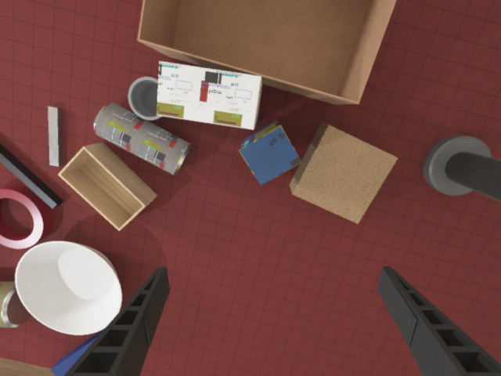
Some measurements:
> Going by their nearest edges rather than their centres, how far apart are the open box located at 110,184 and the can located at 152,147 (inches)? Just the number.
0.7
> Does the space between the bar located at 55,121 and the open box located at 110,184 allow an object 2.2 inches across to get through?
no
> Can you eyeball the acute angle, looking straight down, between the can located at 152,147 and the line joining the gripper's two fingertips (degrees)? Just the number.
29
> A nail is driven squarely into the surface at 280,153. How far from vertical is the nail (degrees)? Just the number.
0
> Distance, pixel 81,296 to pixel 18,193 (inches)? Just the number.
8.4
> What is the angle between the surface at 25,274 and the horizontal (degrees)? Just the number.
58
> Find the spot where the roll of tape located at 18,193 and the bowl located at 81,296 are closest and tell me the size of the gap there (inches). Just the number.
0.8
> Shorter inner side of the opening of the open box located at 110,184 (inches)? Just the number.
2.2
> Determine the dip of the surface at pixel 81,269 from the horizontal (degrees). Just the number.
0
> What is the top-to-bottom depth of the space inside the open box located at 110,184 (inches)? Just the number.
1.9
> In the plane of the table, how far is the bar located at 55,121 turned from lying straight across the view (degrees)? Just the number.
81
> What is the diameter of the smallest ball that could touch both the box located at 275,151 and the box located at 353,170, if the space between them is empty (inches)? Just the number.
0.9
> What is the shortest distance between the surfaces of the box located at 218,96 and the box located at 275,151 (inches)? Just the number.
0.5
